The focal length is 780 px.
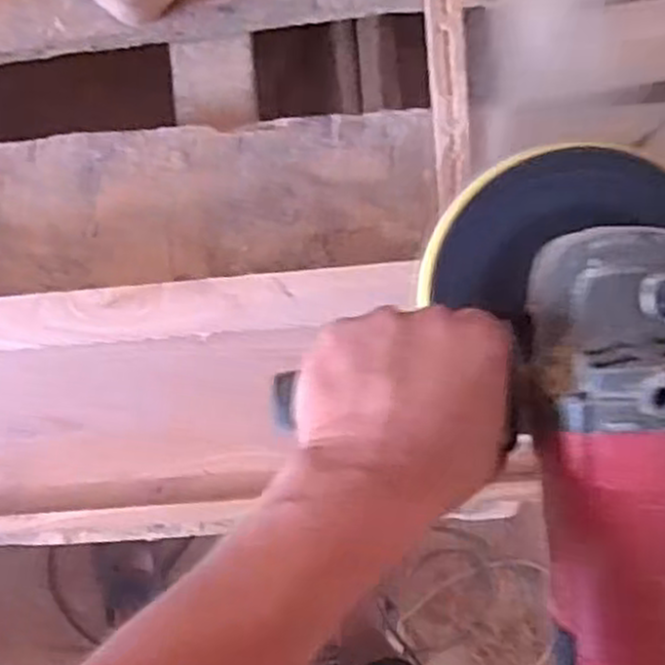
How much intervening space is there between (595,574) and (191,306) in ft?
0.878

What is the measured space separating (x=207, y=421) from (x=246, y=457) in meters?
0.034

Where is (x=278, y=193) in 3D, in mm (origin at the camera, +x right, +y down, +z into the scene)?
(-43, -99, 576)

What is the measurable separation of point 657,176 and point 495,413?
0.623ft

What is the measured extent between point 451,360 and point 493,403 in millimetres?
30

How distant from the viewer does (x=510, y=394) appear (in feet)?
1.221

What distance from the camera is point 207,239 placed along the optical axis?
0.580m

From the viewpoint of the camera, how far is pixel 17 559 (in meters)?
1.281

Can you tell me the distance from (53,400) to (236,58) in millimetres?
306

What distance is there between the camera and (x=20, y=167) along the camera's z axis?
22.63 inches

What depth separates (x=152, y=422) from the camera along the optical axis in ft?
1.588

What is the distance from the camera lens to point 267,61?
1030 mm

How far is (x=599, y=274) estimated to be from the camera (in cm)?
39.0

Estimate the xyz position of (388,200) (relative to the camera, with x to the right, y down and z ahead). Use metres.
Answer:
(0.037, -0.095, 0.588)

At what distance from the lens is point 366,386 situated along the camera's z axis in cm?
35.3

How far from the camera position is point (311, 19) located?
0.590 m

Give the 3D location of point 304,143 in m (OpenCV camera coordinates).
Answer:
(-0.024, -0.134, 0.575)
